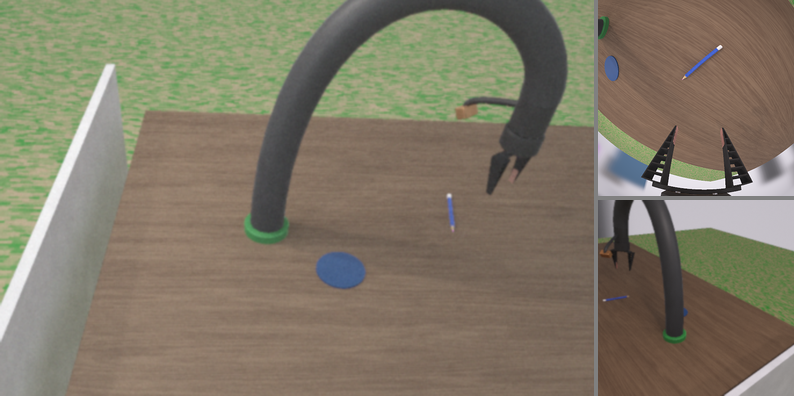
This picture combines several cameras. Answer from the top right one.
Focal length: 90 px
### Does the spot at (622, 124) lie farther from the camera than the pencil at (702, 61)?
Yep.

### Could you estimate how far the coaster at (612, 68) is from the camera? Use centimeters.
It's roughly 22.0 centimeters from the lens.

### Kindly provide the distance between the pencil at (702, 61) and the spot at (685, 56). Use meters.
Roughly 0.043 meters in a straight line.

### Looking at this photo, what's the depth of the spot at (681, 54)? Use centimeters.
Estimated at 20.4 centimeters.

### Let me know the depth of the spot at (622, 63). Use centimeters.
It's roughly 21.6 centimeters from the lens.

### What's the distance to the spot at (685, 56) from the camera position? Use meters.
That's 0.205 meters.

